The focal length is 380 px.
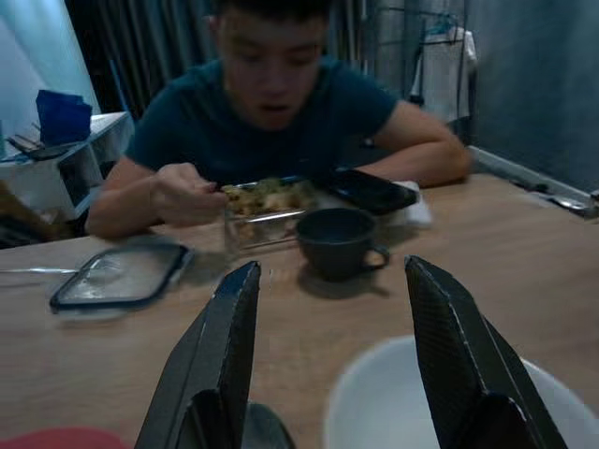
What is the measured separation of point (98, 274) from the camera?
0.51 meters

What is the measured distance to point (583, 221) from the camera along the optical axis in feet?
1.73

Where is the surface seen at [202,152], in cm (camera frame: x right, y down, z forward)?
(-17.9, -13.1, 69.7)

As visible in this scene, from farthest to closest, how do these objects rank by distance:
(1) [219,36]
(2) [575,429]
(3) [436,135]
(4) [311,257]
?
(3) [436,135] > (1) [219,36] > (4) [311,257] > (2) [575,429]

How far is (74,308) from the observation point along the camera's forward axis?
45.0 cm

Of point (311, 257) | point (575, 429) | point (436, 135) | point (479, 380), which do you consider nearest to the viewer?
point (479, 380)

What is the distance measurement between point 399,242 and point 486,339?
452 mm

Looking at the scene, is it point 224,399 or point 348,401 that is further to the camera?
point 348,401

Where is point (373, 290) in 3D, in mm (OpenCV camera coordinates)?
(82, 74, 430)

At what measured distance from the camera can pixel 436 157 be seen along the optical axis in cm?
67.2

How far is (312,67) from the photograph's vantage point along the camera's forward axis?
0.57m

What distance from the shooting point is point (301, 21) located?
500 mm

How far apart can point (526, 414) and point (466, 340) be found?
0.02m

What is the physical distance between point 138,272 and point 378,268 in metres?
0.31

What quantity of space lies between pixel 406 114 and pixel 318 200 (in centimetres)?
26.3

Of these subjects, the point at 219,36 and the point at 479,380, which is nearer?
the point at 479,380

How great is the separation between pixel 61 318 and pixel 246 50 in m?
0.41

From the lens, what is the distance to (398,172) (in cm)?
66.4

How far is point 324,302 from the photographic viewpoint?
420 millimetres

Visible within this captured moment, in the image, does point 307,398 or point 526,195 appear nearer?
point 307,398

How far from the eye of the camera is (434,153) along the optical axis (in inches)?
26.50

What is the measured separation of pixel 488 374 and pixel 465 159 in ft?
2.27

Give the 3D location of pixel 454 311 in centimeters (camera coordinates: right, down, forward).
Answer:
(3.2, 1.8, 8.0)
